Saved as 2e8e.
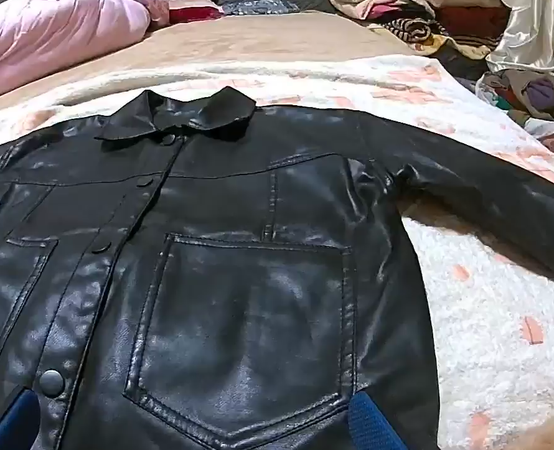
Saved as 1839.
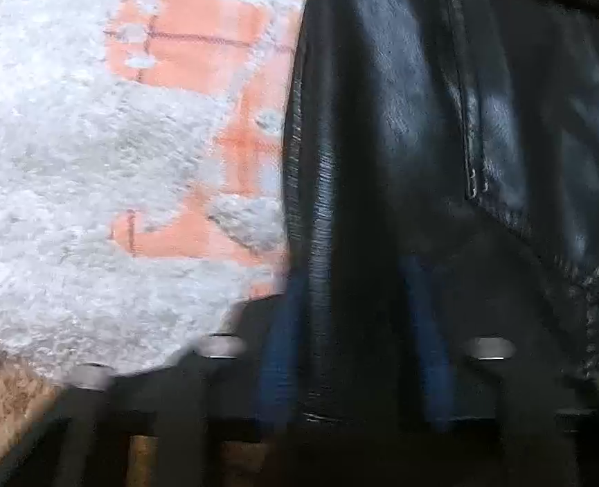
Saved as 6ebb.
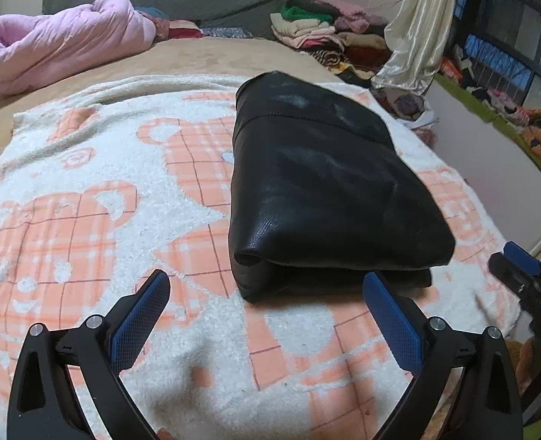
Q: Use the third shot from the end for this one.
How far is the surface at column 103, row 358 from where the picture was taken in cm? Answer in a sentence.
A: Along the camera's viewing axis, the surface at column 103, row 358 is 19.5 centimetres out.
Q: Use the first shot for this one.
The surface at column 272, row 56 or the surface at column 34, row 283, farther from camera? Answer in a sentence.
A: Of the surface at column 272, row 56 and the surface at column 34, row 283, the one farther from the camera is the surface at column 272, row 56.
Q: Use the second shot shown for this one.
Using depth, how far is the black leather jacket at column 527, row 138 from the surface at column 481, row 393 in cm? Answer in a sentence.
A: The black leather jacket at column 527, row 138 and the surface at column 481, row 393 sit about 10.5 centimetres from each other.
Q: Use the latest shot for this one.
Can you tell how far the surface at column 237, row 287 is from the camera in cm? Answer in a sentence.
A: The range from the camera to the surface at column 237, row 287 is 19.3 centimetres.
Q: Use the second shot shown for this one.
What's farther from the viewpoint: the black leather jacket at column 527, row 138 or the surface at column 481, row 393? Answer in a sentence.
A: Comparing the black leather jacket at column 527, row 138 with the surface at column 481, row 393, the object at greater depth is the black leather jacket at column 527, row 138.
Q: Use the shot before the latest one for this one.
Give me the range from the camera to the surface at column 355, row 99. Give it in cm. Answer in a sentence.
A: The camera's distance to the surface at column 355, row 99 comes out to 12.4 centimetres.
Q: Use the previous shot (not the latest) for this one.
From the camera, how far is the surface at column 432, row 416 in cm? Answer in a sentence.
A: In camera coordinates, the surface at column 432, row 416 has a depth of 6.8 centimetres.
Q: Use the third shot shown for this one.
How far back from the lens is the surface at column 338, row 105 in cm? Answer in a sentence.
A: The surface at column 338, row 105 sits 26.1 centimetres from the camera.
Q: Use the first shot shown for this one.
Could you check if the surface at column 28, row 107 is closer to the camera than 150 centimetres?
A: yep
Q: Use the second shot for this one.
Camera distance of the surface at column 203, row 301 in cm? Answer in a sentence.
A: Looking through the camera, the surface at column 203, row 301 is about 11.5 centimetres away.
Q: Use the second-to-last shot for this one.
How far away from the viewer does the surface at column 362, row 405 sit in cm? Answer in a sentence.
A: The camera is separated from the surface at column 362, row 405 by 9.8 centimetres.
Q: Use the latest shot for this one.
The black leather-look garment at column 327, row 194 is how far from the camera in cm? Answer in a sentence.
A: Looking through the camera, the black leather-look garment at column 327, row 194 is about 16.6 centimetres away.
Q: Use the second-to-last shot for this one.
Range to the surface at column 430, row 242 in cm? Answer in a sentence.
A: The surface at column 430, row 242 sits 12.0 centimetres from the camera.
